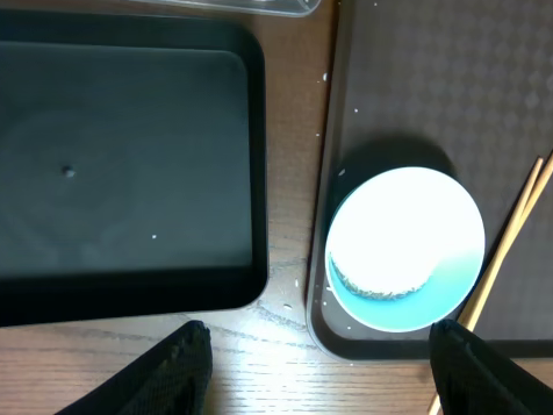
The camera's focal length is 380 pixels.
For the fingertips to be even with the black tray at x=117, y=99, the arm must advance 192 mm.
The alignment correction needed for the black tray at x=117, y=99 in the tool frame is 136 mm left and 25 mm up.
